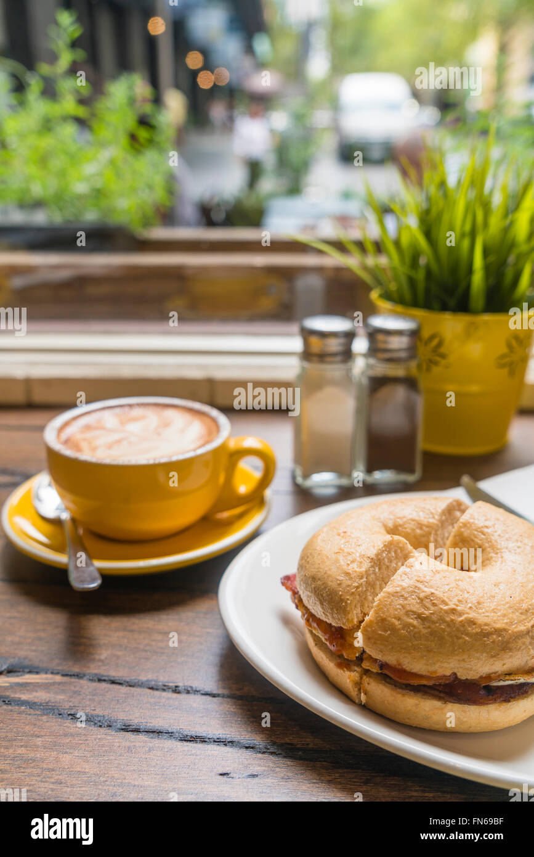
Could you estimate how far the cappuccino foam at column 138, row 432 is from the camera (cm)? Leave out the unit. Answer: 57.7
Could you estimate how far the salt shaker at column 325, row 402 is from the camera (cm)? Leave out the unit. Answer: 64.2
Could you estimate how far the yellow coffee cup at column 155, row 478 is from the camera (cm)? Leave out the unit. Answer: 52.6
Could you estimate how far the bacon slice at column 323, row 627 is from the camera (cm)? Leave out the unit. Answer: 44.9
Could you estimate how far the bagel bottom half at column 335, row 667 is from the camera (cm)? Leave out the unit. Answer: 43.7
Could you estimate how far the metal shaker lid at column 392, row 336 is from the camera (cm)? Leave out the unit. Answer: 62.0
